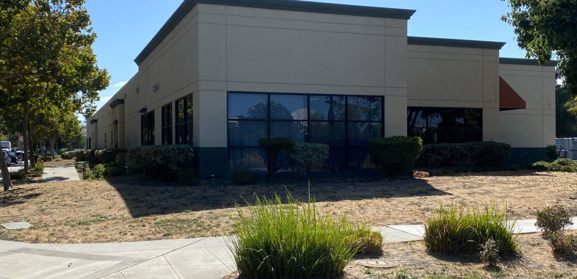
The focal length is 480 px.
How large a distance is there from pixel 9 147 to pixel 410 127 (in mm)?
51884

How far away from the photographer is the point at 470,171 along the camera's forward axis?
21.0 metres

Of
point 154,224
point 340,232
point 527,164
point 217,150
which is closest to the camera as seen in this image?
point 340,232

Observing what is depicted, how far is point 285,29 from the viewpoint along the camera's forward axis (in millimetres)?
18812

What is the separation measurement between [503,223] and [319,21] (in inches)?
526

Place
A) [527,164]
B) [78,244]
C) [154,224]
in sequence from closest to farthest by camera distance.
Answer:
[78,244] < [154,224] < [527,164]

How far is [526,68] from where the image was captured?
28328 millimetres

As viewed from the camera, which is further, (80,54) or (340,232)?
(80,54)

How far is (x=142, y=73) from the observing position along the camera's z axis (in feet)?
95.5

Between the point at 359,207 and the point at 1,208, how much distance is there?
9.47 m

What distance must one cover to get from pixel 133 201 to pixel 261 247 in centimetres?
859

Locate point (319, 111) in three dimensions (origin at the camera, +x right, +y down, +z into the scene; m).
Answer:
(1.21, -1.09, 19.16)

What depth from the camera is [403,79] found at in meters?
20.1

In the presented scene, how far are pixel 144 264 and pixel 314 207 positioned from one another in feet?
8.84

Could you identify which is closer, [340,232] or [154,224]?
[340,232]

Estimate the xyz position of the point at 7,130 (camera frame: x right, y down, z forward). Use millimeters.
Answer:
(-25601, -792, 44094)

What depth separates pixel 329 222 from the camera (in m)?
6.30

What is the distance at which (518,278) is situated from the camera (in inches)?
245

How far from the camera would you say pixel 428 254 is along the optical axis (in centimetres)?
736

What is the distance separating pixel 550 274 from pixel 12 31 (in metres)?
15.9

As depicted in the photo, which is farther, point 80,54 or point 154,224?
point 80,54

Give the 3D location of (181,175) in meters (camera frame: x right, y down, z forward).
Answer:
(-3.67, 1.22, 16.61)

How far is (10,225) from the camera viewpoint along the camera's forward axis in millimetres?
10258
